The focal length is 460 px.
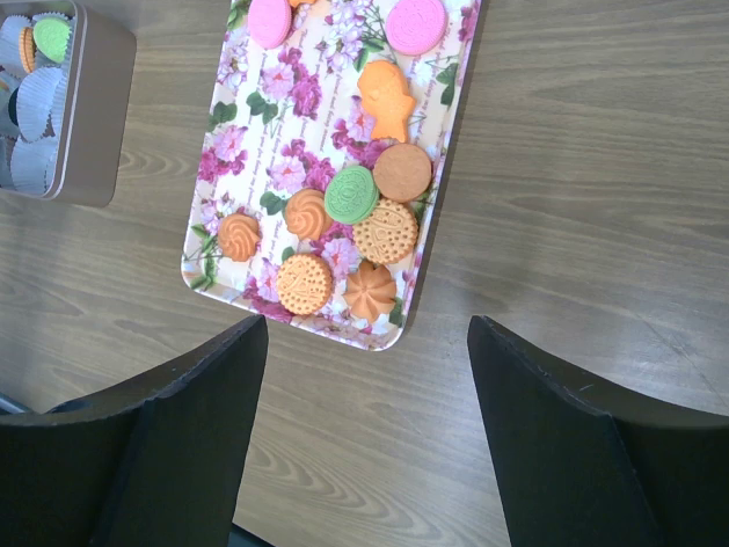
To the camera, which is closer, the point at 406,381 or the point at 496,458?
the point at 496,458

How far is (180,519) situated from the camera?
84 millimetres

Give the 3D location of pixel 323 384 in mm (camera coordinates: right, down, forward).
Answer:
(-32, 88, 361)

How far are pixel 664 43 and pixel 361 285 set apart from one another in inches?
9.59

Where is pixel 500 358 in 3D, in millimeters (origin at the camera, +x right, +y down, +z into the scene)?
(34, 21, 113)

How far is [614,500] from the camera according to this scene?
6.2cm

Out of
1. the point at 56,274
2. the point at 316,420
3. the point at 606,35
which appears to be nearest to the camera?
the point at 606,35

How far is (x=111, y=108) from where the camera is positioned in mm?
441

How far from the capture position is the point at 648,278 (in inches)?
10.69

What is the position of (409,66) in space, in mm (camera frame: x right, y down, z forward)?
(33, -151, 330)

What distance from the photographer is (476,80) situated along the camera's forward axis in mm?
314

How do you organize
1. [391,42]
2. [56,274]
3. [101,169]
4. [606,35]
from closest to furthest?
[606,35], [391,42], [101,169], [56,274]

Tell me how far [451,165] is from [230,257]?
0.197 metres

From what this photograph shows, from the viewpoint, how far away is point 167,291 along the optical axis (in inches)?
16.93

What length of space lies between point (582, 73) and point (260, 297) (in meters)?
0.287

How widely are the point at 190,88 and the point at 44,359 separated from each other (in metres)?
0.345

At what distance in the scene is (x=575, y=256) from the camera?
288 mm

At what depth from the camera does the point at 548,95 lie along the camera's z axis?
0.295m

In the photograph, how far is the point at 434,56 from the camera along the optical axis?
323 millimetres

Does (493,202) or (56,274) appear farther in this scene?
(56,274)

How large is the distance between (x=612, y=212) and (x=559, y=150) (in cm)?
5.2

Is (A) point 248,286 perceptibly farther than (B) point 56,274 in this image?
No

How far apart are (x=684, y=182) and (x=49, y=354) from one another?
1.997ft
